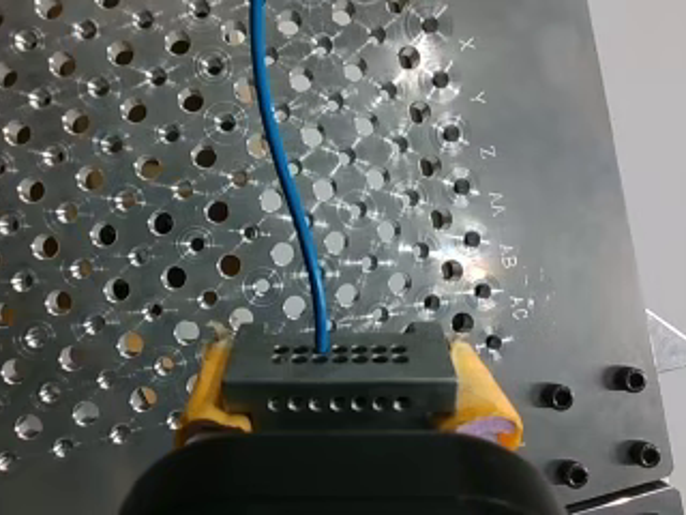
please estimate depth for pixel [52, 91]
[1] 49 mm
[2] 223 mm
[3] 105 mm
[2] 223 mm
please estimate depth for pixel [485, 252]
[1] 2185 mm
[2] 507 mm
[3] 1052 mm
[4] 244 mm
[4] 244 mm
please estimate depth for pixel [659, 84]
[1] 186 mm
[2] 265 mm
[2] 265 mm
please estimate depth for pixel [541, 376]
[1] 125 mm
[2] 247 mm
[2] 247 mm
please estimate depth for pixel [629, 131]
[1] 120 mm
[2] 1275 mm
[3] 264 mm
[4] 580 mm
[3] 264 mm
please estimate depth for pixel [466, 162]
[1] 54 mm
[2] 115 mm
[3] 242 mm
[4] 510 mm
[3] 242 mm
